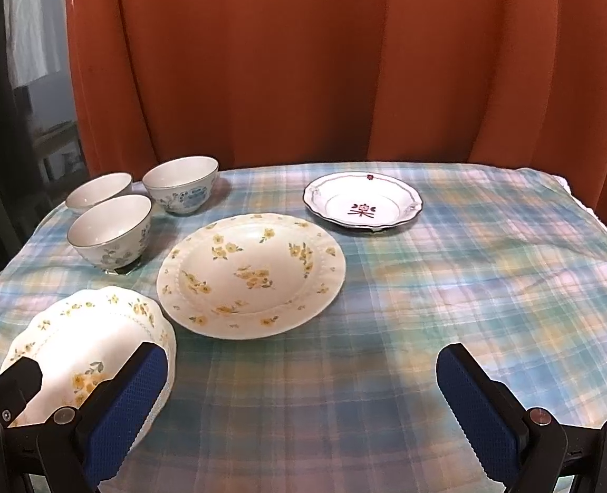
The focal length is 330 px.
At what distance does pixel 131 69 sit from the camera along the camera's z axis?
1.532 feet

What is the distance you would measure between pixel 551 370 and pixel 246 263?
0.368m

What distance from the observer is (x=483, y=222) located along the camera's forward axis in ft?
1.517

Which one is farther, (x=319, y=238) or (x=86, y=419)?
(x=319, y=238)

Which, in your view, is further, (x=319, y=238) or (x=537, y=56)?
(x=537, y=56)

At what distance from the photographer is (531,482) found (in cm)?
4.0

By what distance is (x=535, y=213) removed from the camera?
1.608 ft

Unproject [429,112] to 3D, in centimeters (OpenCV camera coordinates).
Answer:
(24.4, -26.1, 56.0)

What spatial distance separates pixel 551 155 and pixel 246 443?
805 mm

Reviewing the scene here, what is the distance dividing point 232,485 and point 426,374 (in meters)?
0.189

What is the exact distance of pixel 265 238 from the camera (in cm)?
40.7

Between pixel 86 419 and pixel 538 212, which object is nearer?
pixel 86 419

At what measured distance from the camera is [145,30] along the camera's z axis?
425mm

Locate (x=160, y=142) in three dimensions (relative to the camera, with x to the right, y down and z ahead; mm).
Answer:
(-281, -207, 575)

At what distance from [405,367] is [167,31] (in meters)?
0.604

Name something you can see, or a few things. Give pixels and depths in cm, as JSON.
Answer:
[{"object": "red motif", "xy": [362, 208], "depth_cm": 48.7}, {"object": "blue plaid cloth", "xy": [489, 288], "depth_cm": 34.4}, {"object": "deep yellow-flowered plate", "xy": [251, 275], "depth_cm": 36.8}]

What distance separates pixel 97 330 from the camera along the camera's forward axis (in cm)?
28.8

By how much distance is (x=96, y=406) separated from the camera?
0.064m
